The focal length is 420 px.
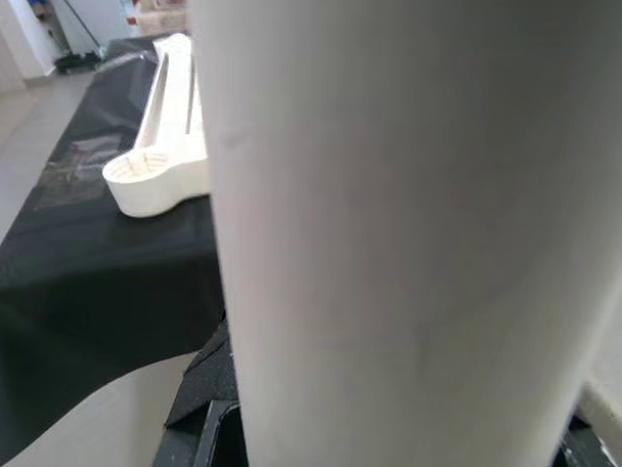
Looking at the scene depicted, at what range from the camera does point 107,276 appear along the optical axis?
0.288m

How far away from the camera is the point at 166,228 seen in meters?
0.323

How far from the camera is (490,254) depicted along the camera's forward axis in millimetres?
47

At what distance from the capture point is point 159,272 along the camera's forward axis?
28.9 centimetres

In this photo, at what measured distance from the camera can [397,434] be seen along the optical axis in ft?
0.194

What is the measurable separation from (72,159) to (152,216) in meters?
0.189

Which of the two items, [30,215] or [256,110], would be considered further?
[30,215]

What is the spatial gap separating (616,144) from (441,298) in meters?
0.026

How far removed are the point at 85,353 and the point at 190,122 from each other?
0.246m

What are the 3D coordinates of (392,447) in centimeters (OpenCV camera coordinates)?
(1.2, 3.1, 6.0)

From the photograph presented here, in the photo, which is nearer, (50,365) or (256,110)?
(256,110)

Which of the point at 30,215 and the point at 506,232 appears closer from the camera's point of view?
the point at 506,232

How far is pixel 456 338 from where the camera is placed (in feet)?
0.169

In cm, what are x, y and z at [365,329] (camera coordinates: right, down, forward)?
(0.7, 1.2, 5.3)

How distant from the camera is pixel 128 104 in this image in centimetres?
59.5

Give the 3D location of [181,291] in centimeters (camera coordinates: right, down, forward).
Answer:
(-9.1, 4.1, 29.0)

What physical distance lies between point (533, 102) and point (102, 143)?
52.3 cm

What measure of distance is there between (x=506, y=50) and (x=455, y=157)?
1.2 cm

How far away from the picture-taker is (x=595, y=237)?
0.160 ft

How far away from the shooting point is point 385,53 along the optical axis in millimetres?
42
